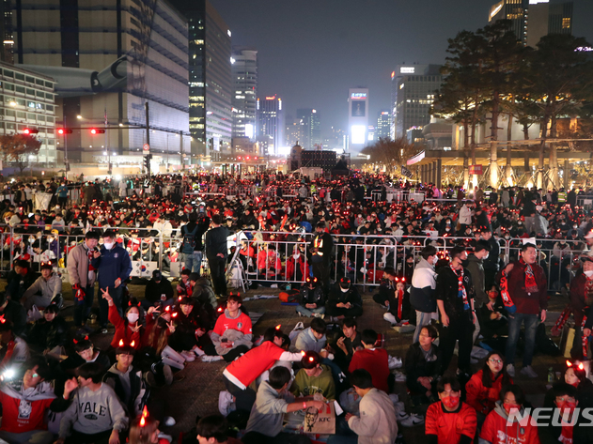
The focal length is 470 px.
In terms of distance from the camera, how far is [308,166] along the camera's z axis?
76.2 meters

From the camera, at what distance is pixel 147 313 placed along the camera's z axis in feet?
24.1

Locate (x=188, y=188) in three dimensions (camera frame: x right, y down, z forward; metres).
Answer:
(-7.89, -2.47, 34.79)

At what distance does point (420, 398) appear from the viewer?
589cm

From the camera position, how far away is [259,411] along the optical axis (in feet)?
16.3

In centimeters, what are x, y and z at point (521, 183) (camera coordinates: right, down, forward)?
(2150, -369, 4468)

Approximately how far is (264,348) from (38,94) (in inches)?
3538

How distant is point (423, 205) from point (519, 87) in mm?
20711

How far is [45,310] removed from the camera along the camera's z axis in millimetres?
7476

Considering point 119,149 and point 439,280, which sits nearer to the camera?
point 439,280

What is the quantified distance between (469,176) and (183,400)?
4106 centimetres

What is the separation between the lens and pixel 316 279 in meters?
9.87

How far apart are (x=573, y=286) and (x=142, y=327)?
630cm

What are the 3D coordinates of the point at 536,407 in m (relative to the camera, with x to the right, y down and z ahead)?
(2.75, 2.13, 5.35)

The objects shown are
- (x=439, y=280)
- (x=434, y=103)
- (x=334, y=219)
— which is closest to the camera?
(x=439, y=280)

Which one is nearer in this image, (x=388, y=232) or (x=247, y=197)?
(x=388, y=232)

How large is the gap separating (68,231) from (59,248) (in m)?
0.89

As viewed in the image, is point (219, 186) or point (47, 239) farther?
point (219, 186)

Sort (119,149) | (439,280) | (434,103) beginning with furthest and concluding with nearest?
(119,149), (434,103), (439,280)

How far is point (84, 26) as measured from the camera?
80.9 m

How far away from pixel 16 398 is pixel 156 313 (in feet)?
7.99

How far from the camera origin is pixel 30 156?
2884 inches

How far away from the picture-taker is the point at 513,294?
20.8 ft
